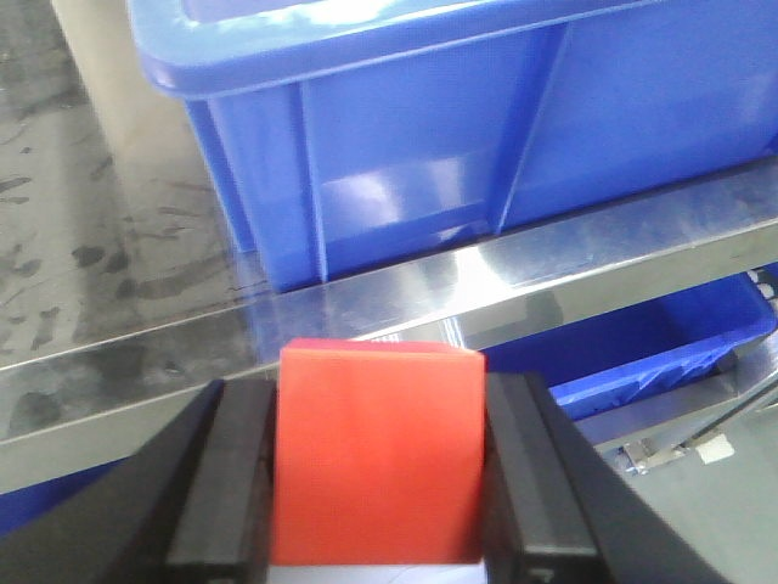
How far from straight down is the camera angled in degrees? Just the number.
31
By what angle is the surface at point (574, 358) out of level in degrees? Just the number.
2
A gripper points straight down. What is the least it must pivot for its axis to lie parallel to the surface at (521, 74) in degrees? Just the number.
2
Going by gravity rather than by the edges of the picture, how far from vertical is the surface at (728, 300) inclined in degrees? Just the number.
3
